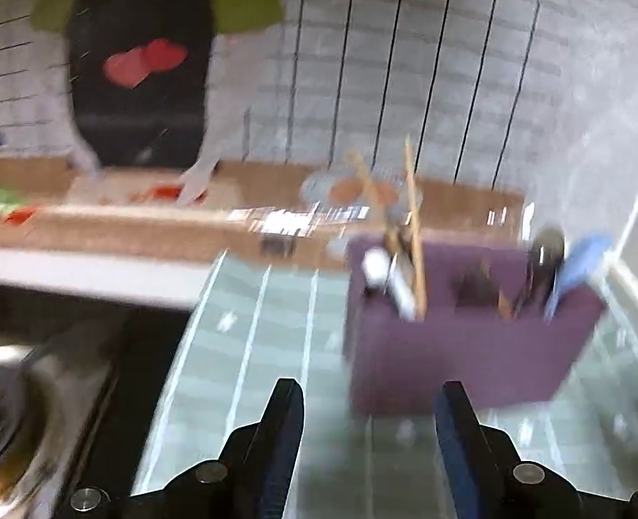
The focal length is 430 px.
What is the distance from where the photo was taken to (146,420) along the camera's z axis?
0.281 m

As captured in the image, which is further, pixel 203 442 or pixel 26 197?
pixel 26 197

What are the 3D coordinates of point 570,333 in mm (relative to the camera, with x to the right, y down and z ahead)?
(174, 51, 259)

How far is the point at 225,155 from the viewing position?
399mm

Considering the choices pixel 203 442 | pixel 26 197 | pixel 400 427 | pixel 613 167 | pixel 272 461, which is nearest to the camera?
pixel 272 461

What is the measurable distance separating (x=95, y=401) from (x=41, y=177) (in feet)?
0.945

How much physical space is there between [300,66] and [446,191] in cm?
18.3

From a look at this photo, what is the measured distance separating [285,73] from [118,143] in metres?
0.185

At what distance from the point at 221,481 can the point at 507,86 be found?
1.262ft

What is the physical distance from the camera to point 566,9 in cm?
29.2

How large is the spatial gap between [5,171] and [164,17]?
0.278m

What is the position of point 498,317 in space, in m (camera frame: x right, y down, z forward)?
(0.110, 0.035, 0.246)

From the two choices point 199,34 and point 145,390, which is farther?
point 199,34

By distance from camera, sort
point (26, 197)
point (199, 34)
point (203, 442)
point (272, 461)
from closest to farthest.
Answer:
point (272, 461) < point (203, 442) < point (199, 34) < point (26, 197)

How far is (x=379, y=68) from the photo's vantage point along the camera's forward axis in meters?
0.346

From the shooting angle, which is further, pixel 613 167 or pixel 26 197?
pixel 26 197

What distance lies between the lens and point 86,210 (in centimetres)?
43.2

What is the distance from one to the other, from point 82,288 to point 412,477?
36.2 centimetres

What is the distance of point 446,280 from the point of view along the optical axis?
1.044ft

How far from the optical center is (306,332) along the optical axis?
0.379 meters

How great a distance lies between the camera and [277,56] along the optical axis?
13.61 inches

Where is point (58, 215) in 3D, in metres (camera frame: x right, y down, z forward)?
(-0.304, -0.053, 0.431)

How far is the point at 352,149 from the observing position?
1.275 feet
